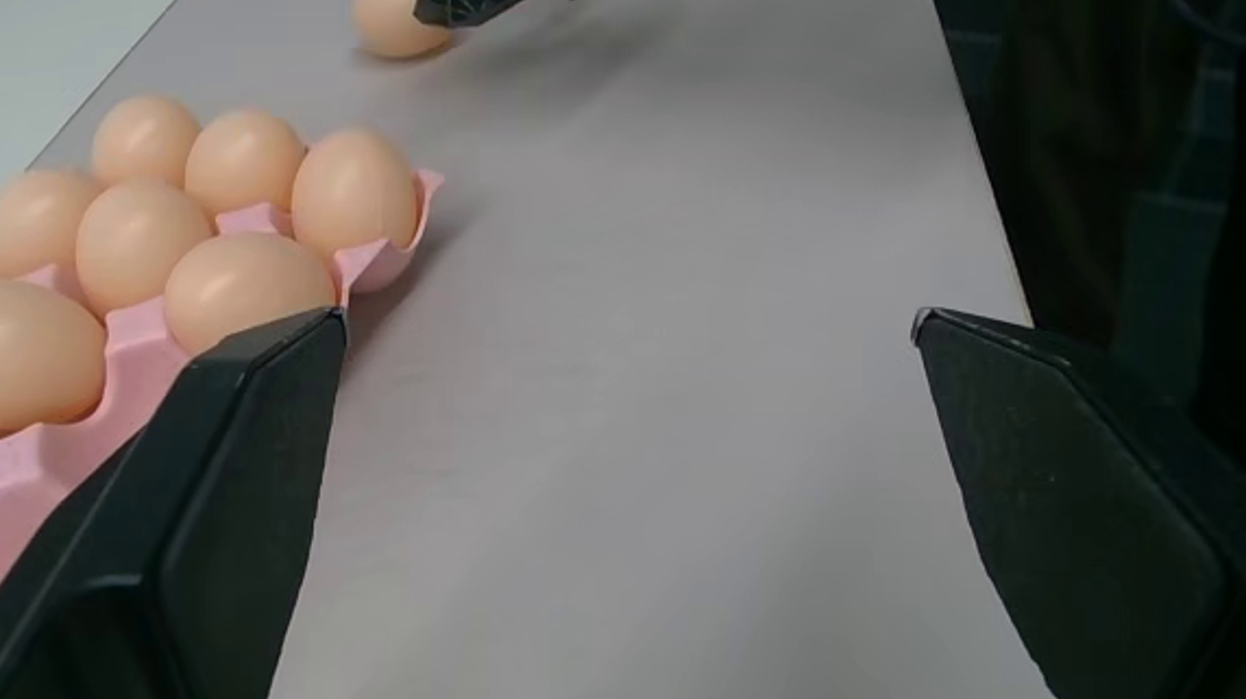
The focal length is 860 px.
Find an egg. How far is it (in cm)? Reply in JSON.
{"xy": [140, 225], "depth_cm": 25.0}
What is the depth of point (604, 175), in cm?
30.9
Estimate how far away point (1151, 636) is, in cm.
6.4
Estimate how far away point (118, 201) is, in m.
0.254
